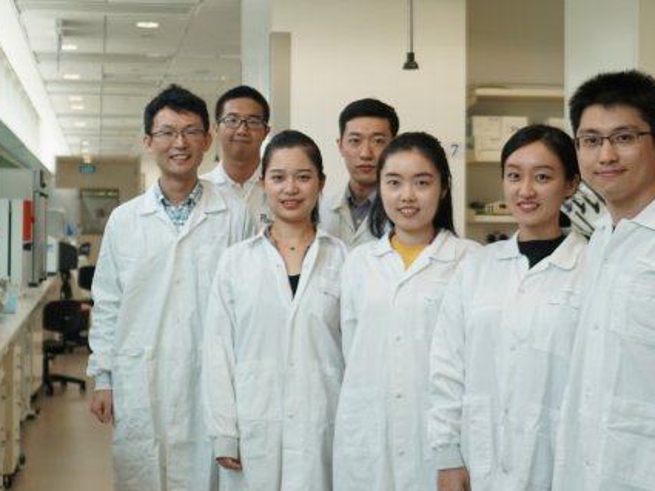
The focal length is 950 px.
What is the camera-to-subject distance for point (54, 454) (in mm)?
5518

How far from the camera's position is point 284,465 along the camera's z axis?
7.53 ft

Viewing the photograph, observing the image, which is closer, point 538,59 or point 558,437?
point 558,437

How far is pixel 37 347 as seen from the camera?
7.11 metres

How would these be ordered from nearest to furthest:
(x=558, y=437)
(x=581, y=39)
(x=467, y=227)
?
(x=558, y=437) < (x=581, y=39) < (x=467, y=227)

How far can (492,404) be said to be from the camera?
2126mm

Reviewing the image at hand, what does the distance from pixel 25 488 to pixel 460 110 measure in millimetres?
3437

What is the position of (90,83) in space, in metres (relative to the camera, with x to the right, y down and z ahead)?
(-2.88, -1.96, 11.33)

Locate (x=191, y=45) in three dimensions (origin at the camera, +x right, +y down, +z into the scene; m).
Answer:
(-1.28, -1.90, 8.89)

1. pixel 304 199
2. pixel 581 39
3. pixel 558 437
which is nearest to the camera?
pixel 558 437

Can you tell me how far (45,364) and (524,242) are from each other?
620 centimetres

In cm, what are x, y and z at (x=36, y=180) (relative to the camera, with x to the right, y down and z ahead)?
(-207, -46, 662)

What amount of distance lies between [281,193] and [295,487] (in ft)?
2.36

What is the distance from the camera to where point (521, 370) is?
208cm

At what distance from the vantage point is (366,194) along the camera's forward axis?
292 cm

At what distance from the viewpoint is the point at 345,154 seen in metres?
2.87

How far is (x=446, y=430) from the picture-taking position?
2130 mm

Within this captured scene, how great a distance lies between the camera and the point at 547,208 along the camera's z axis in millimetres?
2180

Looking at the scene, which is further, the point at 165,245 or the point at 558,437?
the point at 165,245

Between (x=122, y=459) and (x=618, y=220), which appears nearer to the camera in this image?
(x=618, y=220)

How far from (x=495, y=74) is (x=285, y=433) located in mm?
4805

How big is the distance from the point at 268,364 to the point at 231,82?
29.0 feet

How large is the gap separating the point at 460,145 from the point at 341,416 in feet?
13.3
